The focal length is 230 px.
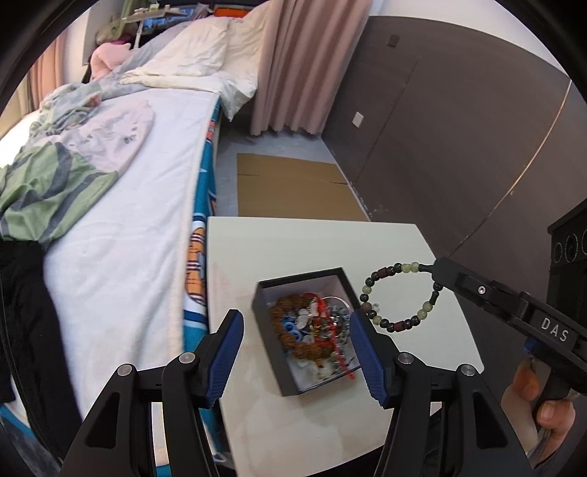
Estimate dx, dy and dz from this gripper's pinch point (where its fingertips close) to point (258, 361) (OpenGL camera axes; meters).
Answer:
(-0.040, -0.082, -0.096)

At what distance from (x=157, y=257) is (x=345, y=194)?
3.892ft

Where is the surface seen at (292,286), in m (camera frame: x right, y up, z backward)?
(-0.003, -0.035, -0.251)

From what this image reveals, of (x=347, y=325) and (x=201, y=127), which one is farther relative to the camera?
(x=201, y=127)

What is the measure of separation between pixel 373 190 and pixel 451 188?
504 mm

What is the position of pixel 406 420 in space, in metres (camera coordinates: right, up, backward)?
(0.031, -0.046, -0.045)

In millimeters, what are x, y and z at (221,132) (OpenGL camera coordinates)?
(-521, 873, -1376)

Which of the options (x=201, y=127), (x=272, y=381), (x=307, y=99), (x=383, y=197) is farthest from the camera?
(x=307, y=99)

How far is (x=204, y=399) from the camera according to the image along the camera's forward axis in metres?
0.059

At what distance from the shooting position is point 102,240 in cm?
24.2

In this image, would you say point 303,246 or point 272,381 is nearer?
point 272,381

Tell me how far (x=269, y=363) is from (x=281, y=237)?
18.8cm

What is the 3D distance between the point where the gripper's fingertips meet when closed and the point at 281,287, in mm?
115

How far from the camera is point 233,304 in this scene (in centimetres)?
25.9

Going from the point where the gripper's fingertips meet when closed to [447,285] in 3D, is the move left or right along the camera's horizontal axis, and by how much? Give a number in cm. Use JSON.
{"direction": "right", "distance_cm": 9.9}

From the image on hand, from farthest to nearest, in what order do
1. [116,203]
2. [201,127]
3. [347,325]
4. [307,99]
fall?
[307,99] → [201,127] → [116,203] → [347,325]

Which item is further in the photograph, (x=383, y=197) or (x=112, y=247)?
(x=383, y=197)

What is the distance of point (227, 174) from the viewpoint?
1.120 m

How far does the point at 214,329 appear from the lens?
0.234m

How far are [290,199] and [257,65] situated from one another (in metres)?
0.914

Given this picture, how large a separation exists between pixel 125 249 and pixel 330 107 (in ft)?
5.622

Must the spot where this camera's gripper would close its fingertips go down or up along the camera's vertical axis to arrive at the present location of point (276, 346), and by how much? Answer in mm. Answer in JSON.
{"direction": "down", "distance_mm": 51}

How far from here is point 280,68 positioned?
41.51 inches

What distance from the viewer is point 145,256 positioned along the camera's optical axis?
25.5 cm

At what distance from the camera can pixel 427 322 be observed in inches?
12.56

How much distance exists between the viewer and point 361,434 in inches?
7.65

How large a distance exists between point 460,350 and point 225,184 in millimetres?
1139
